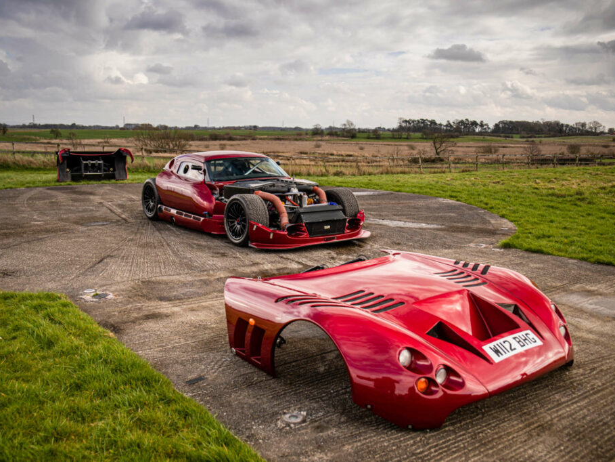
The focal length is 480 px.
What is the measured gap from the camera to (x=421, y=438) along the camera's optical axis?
2.64 meters

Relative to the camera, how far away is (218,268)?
21.3 feet

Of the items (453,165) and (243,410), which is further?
(453,165)

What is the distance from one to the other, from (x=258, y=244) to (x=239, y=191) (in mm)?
1234

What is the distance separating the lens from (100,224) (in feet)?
31.5

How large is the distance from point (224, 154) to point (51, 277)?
14.1 ft

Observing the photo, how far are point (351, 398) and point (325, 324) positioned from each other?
0.62 metres

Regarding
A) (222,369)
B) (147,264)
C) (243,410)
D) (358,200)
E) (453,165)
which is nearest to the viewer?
(243,410)

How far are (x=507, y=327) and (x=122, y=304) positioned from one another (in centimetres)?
368

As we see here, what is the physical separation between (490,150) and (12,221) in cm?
5422

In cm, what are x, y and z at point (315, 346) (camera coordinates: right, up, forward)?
(6, -93, 392)

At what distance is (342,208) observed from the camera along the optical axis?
8121 millimetres

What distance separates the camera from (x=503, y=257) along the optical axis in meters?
7.23

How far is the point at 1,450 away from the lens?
240 centimetres

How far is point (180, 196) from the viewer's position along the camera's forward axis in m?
9.26

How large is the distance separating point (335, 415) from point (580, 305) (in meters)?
3.37

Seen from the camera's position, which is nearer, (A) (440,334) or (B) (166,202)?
(A) (440,334)

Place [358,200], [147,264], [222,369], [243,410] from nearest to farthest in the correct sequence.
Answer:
1. [243,410]
2. [222,369]
3. [147,264]
4. [358,200]

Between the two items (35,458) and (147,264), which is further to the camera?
(147,264)

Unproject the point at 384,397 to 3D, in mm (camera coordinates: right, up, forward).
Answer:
(403, -869, 2541)

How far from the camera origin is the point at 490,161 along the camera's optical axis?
1455 inches

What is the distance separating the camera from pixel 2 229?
883 cm

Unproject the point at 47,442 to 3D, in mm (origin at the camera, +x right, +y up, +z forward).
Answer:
(-1357, -1100, 2506)
